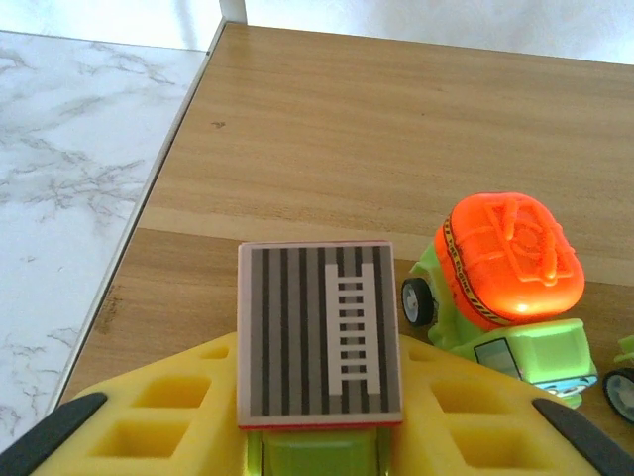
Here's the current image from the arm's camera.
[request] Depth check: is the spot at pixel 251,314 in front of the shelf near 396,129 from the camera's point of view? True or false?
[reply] true
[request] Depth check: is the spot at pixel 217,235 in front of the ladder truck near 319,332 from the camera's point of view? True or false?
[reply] false
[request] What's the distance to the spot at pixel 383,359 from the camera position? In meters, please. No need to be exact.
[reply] about 0.06 m
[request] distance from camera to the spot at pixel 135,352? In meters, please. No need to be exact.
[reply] about 0.10 m
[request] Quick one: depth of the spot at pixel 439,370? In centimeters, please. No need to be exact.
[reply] about 7 cm
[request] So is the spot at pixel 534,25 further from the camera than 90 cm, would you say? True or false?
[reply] false
